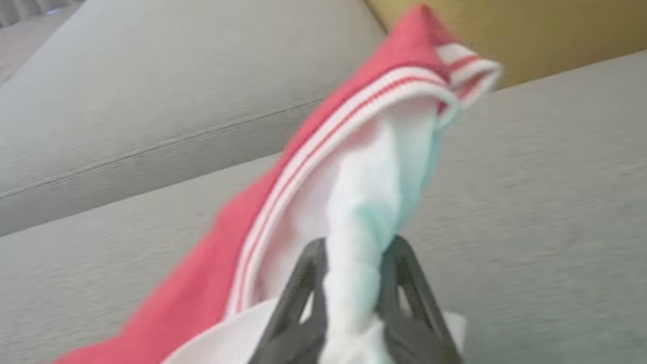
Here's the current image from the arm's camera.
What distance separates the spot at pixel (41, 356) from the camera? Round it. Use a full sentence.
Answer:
Measured from the camera, the spot at pixel (41, 356) is 24 cm away.
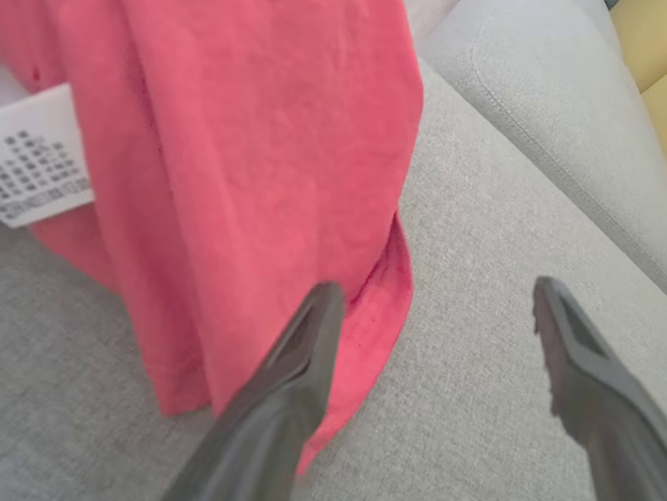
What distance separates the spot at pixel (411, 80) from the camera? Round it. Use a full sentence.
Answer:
Measured from the camera, the spot at pixel (411, 80) is 17 cm away.
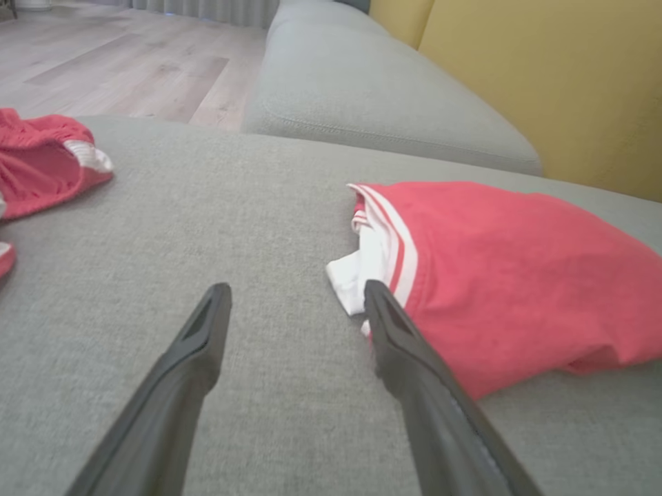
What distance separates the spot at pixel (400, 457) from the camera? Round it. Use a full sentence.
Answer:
Measured from the camera, the spot at pixel (400, 457) is 15 cm away.
